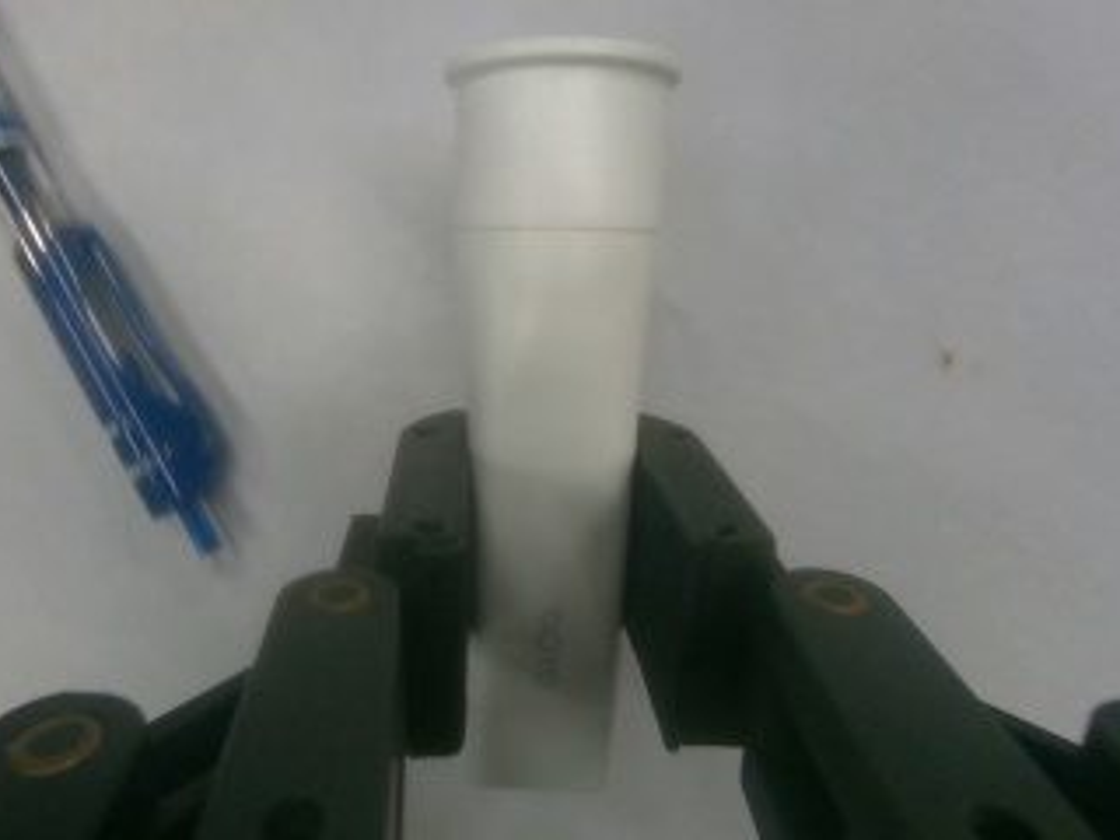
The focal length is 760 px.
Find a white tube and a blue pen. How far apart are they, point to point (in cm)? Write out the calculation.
White tube: at (561, 96), depth ≈ 7.3 cm
Blue pen: at (155, 414), depth ≈ 12.6 cm
Gap in the image plane ≈ 6.8 cm
Depth gap = 12.6 - 7.3 = 5.3 cm
Distance = √(gap in the image plane² + depth gap²) = √(6.8² + 5.3²) = 8.6 cm
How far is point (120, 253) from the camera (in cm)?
13.7
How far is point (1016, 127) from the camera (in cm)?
12.5
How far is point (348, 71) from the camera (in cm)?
13.3
